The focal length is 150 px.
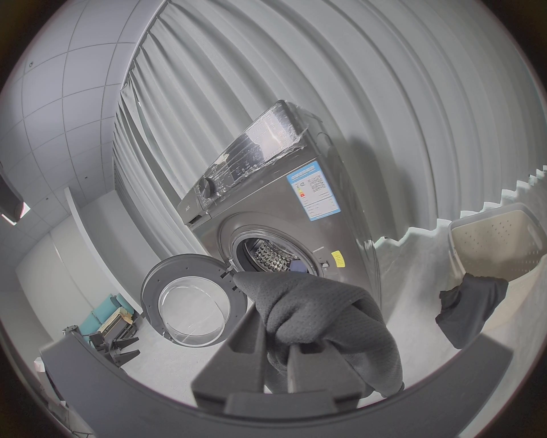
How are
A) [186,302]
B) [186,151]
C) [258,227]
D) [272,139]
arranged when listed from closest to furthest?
[272,139]
[258,227]
[186,302]
[186,151]

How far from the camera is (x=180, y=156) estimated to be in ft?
3.732

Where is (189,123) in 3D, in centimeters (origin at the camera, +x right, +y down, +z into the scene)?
(-66.3, -75.5, 95.4)

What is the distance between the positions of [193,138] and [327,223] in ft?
3.970

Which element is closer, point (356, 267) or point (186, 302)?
point (356, 267)

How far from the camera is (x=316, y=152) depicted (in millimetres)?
249

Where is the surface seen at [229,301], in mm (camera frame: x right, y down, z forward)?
(-189, 354, 568)

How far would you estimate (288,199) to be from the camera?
0.313m

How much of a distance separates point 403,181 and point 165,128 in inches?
73.28

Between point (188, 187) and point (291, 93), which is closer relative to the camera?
point (291, 93)

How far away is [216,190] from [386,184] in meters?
0.791

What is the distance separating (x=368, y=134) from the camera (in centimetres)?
56.7

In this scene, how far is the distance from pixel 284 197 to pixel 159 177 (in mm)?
1598

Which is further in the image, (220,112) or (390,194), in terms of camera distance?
(220,112)

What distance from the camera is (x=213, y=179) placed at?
1.241 ft

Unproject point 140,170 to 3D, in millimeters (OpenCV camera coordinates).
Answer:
(-1613, -577, 1367)

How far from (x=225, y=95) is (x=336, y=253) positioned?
1.077m

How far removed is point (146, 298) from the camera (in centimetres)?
42.6

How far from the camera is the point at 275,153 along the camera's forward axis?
10.36 inches

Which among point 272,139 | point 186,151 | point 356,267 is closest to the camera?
point 272,139

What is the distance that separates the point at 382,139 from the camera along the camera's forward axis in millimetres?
594

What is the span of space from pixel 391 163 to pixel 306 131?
704 millimetres

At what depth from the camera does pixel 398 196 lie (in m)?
0.668
